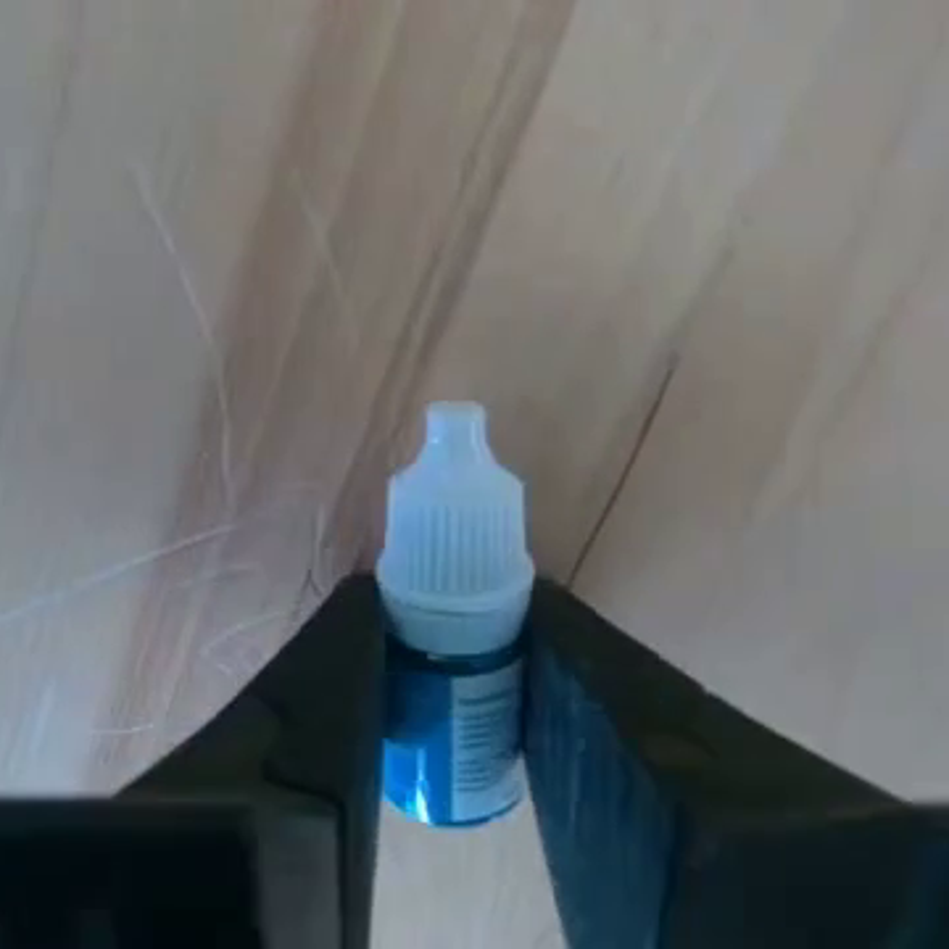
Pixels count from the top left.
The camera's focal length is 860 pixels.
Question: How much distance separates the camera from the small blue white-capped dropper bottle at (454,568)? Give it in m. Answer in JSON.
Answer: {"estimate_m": 0.087}

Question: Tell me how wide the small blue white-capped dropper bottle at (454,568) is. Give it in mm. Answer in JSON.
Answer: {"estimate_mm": 14}

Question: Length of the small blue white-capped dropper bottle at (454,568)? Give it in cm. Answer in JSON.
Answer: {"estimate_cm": 4.7}

